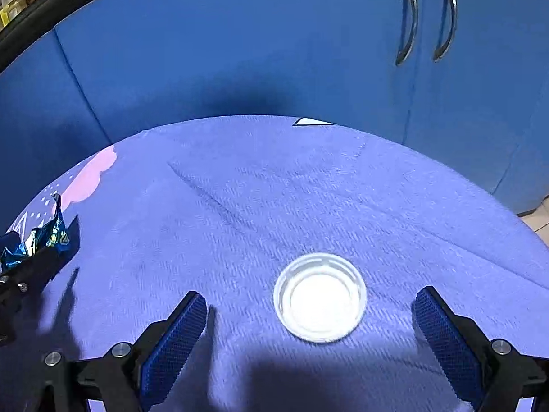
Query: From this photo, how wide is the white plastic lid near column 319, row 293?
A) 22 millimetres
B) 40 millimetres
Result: B)
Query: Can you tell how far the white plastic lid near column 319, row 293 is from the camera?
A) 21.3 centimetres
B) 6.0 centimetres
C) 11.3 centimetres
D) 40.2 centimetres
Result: C)
